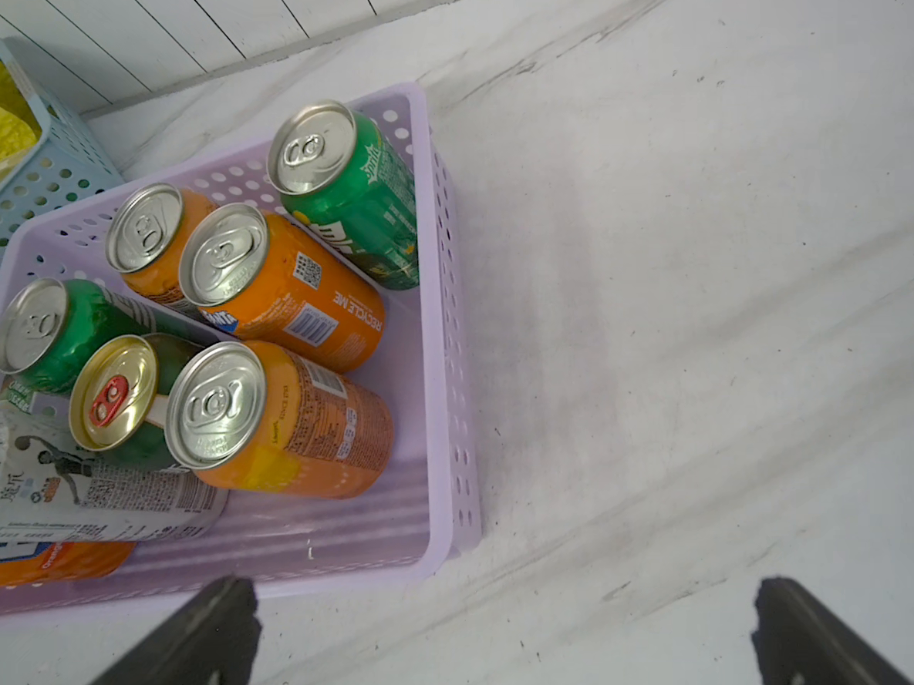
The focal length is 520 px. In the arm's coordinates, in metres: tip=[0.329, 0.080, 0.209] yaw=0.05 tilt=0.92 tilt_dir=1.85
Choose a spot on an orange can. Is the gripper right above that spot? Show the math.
Orange can: at (264, 283)
Going straight down, the gripper lands at: (617, 577)
Error right in the image ≈ -0.152 m
Error up in the image ≈ 0.124 m
Image right, in the arm's axes = (cos(yaw), sin(yaw)) = (cos(0.05), sin(0.05)) = (0.999, 0.050)
Image up, in the arm's axes = (-sin(yaw), cos(yaw)) = (-0.050, 0.999)
Move = error right × image right + error up × image up = -0.152 × (0.999, 0.050) + 0.124 × (-0.050, 0.999) = (-0.158, 0.116) m
New position = tip + move = (0.329, 0.080) + (-0.158, 0.116) = (0.171, 0.196) m
Length of the move = √((-0.158)² + 0.116²) = 0.196 m
Lined up (within 0.02 m)? 0.196 ≥ 0.02, so no
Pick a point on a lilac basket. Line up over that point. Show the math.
Lilac basket: at (295, 543)
Going straight down, the gripper lands at: (617, 577)
Error right in the image ≈ -0.199 m
Error up in the image ≈ 0.015 m
Image right, in the arm's axes = (cos(yaw), sin(yaw)) = (cos(0.05), sin(0.05)) = (0.999, 0.050)
Image up, in the arm's axes = (-sin(yaw), cos(yaw)) = (-0.050, 0.999)
Move = error right × image right + error up × image up = -0.199 × (0.999, 0.050) + 0.015 × (-0.050, 0.999) = (-0.200, 0.005) m
New position = tip + move = (0.329, 0.080) + (-0.200, 0.005) = (0.129, 0.085) m
Length of the move = √((-0.200)² + 0.005²) = 0.200 m
Lined up to begin with (within 0.02 m)? 0.200 ≥ 0.02, so no
